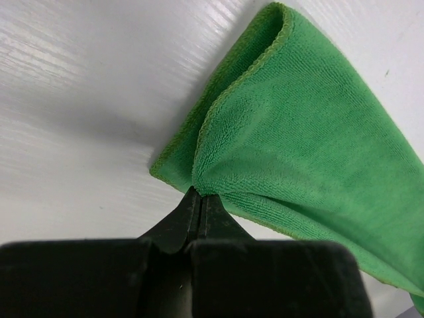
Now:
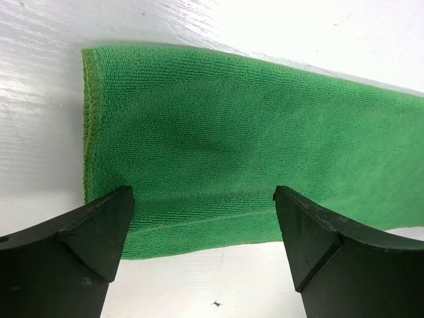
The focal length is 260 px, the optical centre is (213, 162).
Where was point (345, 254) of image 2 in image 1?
on the gripper
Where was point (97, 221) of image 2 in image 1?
on the gripper
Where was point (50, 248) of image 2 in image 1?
on the gripper
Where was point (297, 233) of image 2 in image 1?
on the gripper
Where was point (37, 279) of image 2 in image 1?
on the gripper
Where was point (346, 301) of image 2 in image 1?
on the gripper
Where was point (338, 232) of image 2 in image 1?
on the gripper
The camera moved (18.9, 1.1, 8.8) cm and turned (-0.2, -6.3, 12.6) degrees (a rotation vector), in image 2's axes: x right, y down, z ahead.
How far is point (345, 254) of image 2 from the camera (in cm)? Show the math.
In image 1: it moves with the camera, so can't triangulate
Depth by eye ≈ 7.3 cm
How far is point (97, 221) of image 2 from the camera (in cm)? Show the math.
In image 1: it moves with the camera, so can't triangulate
Depth by eye ≈ 10.4 cm
